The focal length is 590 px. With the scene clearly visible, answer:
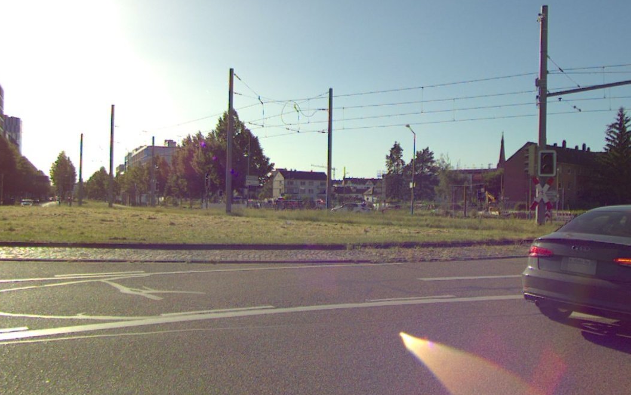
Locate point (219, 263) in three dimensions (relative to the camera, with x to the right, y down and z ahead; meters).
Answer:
(-1.79, 1.18, 10.77)

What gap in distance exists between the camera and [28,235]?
1291 centimetres

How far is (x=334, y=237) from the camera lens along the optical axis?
15.0 m

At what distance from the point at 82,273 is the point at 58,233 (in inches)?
187

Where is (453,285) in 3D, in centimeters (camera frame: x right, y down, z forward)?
(209, 130, 923)

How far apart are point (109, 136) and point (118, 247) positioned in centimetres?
3874

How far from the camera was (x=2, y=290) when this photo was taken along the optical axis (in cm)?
752

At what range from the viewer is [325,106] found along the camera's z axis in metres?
41.4

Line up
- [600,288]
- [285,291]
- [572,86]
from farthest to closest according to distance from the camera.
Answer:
1. [572,86]
2. [285,291]
3. [600,288]

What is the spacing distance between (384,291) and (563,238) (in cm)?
298

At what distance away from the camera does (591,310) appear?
19.2 feet

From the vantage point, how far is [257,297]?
304 inches

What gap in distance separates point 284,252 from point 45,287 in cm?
563

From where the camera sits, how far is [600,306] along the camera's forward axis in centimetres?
584

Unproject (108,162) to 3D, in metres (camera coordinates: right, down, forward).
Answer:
(-17.37, -2.86, 47.99)

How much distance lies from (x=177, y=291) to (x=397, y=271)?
4357 mm

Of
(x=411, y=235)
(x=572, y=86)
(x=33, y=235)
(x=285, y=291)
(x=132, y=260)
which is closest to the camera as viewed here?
(x=285, y=291)

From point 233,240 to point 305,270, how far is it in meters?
3.90

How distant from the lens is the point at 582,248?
601cm

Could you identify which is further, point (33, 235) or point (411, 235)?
point (411, 235)

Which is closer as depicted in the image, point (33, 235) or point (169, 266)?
point (169, 266)

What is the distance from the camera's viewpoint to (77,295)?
7383 mm
